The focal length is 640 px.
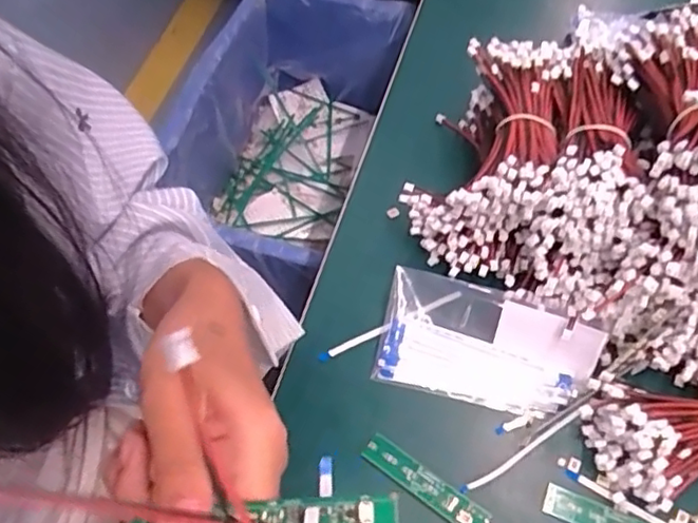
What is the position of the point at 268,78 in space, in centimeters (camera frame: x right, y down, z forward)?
(-11.5, -26.3, 91.3)

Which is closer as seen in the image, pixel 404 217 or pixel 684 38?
pixel 684 38

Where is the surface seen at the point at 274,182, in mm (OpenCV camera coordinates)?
(-103, -108, 877)

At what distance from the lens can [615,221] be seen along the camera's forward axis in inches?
14.79

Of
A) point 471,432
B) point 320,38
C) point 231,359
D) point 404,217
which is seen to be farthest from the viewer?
point 320,38

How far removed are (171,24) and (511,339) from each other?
136.0 cm

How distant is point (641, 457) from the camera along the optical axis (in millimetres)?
361

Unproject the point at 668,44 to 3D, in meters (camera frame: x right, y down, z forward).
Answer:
(0.205, -0.139, 0.408)

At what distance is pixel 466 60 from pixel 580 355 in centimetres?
29.3

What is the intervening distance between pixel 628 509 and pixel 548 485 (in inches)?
1.89

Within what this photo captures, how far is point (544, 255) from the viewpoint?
40.8cm

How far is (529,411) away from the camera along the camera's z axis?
1.355 ft

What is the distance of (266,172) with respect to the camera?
0.890m

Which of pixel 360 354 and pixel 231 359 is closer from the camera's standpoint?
pixel 231 359

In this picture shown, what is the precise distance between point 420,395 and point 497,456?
6.1 cm

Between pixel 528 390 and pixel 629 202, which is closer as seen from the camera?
pixel 629 202

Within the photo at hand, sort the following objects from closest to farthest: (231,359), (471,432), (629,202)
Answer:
1. (231,359)
2. (629,202)
3. (471,432)

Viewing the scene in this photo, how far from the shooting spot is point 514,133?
44.6cm

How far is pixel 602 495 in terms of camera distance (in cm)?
38.6

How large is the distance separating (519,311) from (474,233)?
0.062 metres

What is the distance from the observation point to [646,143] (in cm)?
44.4

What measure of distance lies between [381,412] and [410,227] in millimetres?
141

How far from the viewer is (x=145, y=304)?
0.331 metres
